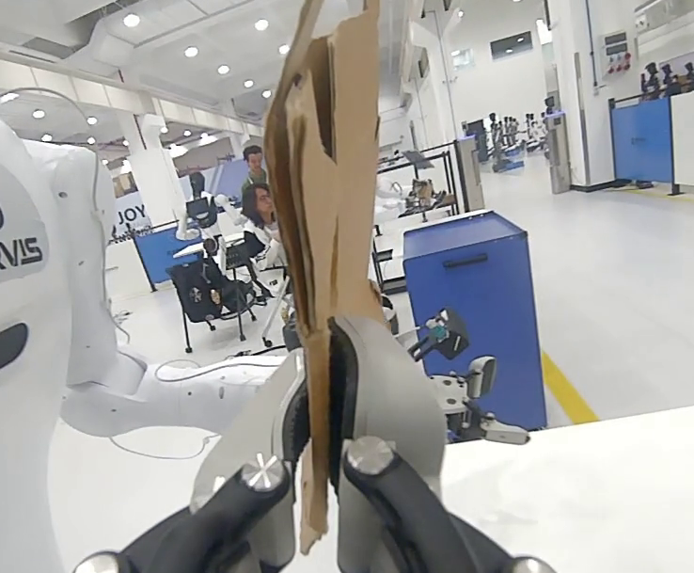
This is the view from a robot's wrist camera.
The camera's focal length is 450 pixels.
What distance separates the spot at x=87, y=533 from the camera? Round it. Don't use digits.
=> one hundred eighty centimetres
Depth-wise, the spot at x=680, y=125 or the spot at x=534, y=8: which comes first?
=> the spot at x=680, y=125
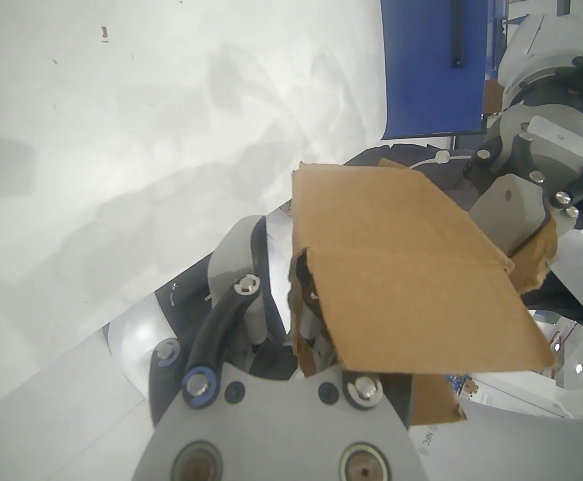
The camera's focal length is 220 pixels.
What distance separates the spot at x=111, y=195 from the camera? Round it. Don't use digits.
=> eighteen centimetres
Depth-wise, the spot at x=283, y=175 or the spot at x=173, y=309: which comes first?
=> the spot at x=283, y=175
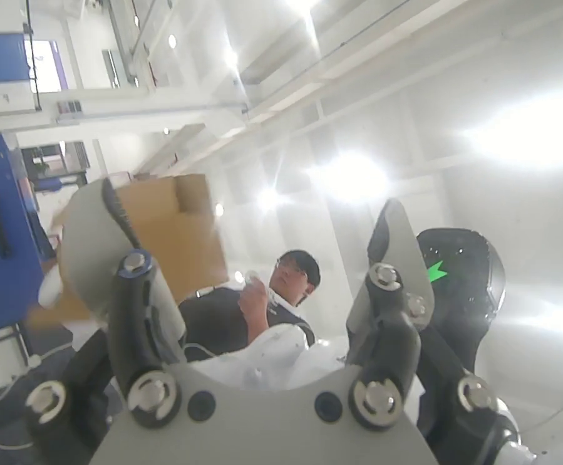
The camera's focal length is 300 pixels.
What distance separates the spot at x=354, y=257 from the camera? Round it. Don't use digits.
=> five hundred forty-four centimetres
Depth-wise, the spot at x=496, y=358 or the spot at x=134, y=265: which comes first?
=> the spot at x=134, y=265
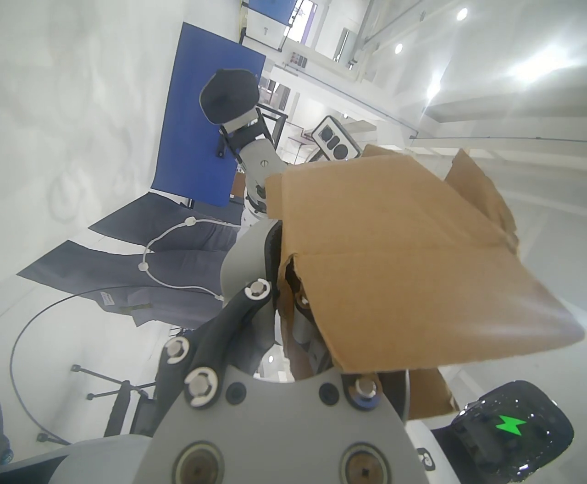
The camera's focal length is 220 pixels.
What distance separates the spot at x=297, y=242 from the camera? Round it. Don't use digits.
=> nine centimetres
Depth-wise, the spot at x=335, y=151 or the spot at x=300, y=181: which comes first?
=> the spot at x=300, y=181
